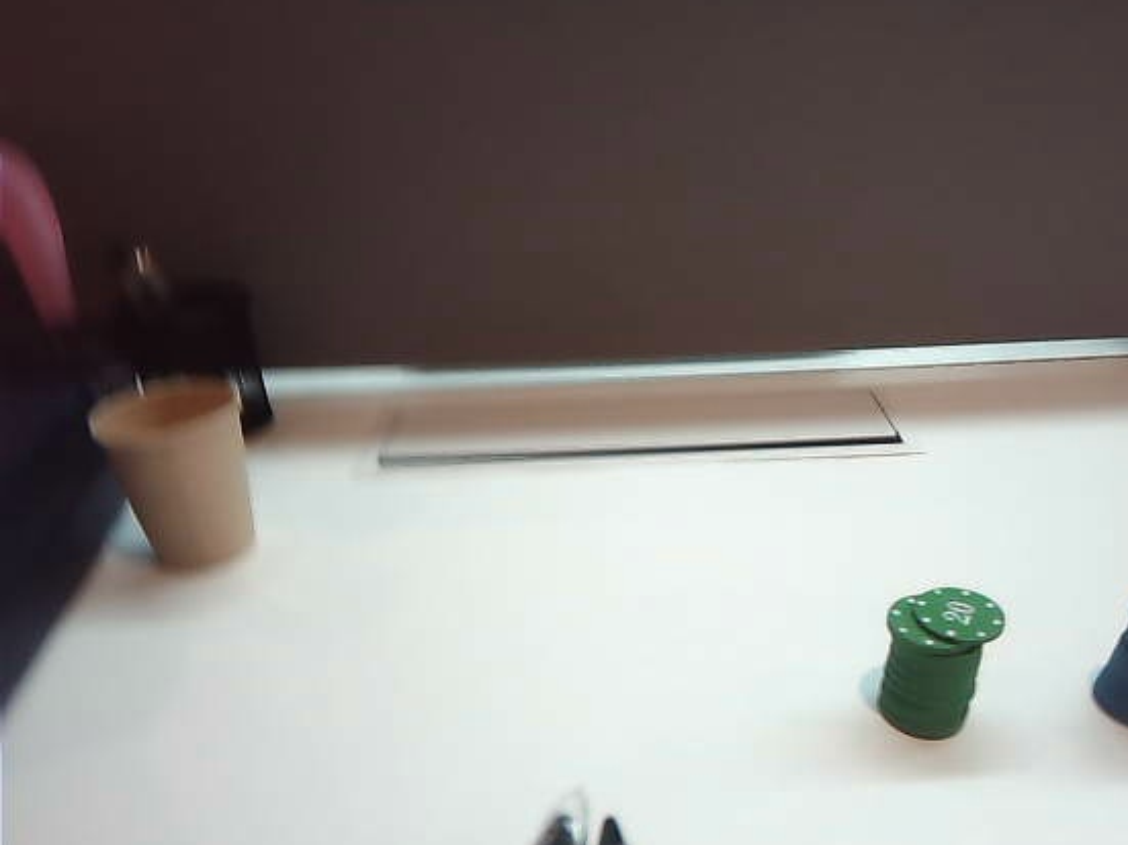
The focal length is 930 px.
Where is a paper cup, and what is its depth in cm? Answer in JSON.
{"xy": [170, 438], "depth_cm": 48.6}
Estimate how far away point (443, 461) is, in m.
0.654
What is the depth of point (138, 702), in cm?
44.2
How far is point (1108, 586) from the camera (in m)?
0.511
